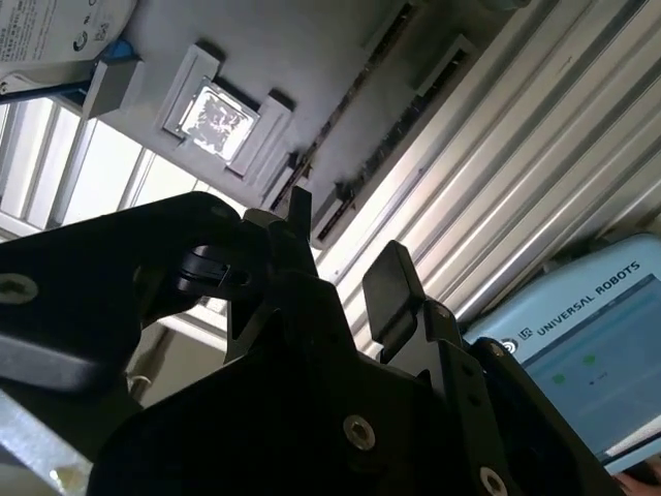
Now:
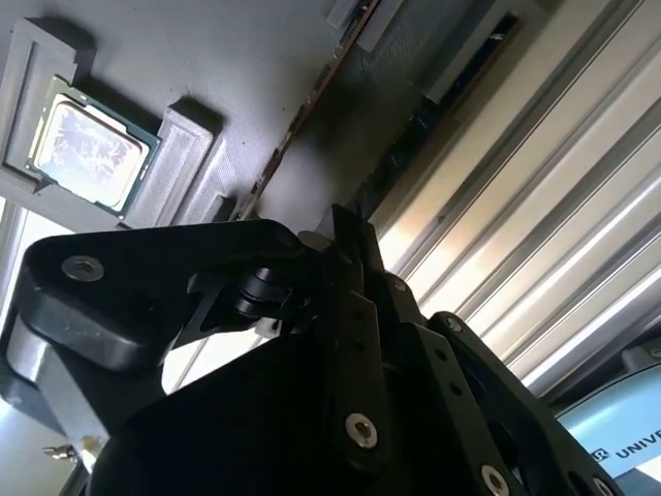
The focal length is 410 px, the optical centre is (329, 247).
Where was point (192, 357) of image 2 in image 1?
hidden
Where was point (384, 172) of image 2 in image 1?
[390, 138]
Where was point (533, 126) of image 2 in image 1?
[480, 113]
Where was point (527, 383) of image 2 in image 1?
[482, 292]
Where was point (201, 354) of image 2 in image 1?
hidden
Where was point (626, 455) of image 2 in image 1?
[543, 332]
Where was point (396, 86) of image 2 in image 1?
[398, 87]
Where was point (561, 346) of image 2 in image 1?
[503, 263]
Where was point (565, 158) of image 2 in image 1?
[500, 133]
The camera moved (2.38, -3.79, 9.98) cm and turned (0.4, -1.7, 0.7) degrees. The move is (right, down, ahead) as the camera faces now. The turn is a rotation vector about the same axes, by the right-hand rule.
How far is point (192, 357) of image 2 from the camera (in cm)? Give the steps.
Match in image 1: hidden, so can't triangulate
Depth by eye ≈ 21.2 cm
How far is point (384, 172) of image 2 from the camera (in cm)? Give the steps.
Match in image 1: (390, 138)
Lens distortion: small
With the camera's turn undone = (390, 138) rotated by (-0.4, 1.7, -0.7) degrees = (401, 140)
Parallax in y = 140 - 172 = -32 px
Pixels from centre = 140 - 247 = -107 px
Depth = (focal length * move down - pixels from centre * move ahead) / parallax = (410 * (-3.79) - (-107) * 9.98) / (-32) = (-1553.9 - (-1067.86)) / (-32) = -486.04 / (-32) = 15.2 cm
